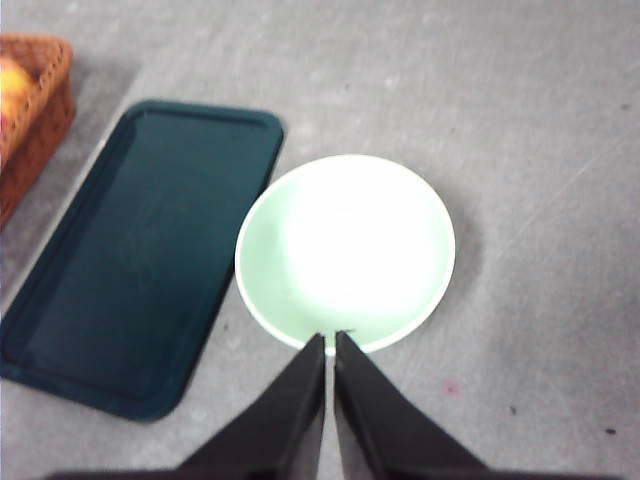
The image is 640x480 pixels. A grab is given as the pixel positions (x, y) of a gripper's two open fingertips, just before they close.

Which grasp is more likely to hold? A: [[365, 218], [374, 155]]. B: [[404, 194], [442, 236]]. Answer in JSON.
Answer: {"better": "A", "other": "too_narrow"}

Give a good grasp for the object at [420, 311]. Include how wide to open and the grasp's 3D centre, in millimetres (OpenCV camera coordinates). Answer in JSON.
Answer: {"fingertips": [[233, 291], [283, 278]], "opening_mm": 36, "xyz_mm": [-48, 32, 309]}

